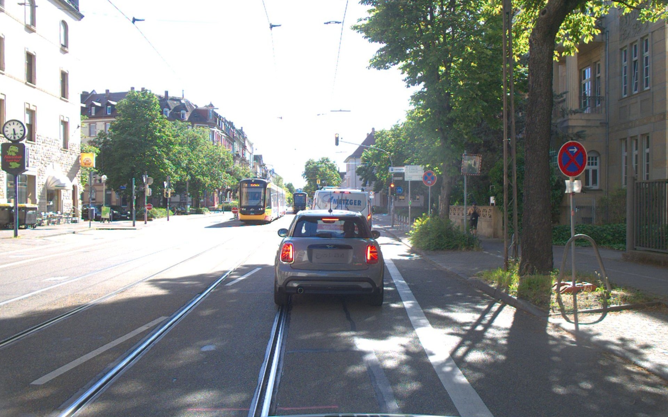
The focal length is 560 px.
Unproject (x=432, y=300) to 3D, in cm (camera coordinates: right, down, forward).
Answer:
(157, 153, 948)

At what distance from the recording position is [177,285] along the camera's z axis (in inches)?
421

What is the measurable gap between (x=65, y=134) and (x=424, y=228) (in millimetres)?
31138

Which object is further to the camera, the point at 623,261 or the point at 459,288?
the point at 623,261

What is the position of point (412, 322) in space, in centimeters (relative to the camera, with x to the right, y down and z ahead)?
(98, 151, 757)

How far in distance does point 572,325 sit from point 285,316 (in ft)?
13.1

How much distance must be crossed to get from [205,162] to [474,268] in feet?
225

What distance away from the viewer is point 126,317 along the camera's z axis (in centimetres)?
771

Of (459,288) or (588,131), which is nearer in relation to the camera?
(459,288)

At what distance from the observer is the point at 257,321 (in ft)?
24.6

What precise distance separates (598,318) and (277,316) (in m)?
4.66

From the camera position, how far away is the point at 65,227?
35.6m

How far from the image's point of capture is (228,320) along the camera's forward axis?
7.48 metres

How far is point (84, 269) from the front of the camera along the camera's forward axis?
45.2 ft

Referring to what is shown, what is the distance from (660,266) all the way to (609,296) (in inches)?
210

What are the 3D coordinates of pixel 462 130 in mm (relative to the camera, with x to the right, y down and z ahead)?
(5254, -3061, 24050)

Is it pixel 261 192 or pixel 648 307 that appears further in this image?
pixel 261 192

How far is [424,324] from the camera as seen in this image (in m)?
7.43

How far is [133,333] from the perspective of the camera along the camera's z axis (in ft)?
22.0

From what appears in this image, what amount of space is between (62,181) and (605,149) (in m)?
33.8

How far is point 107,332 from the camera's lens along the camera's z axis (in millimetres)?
6763

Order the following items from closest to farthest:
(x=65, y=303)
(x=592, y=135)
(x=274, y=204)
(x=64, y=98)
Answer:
(x=65, y=303)
(x=592, y=135)
(x=64, y=98)
(x=274, y=204)

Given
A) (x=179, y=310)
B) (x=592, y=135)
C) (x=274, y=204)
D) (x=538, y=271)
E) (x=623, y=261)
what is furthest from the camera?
(x=274, y=204)
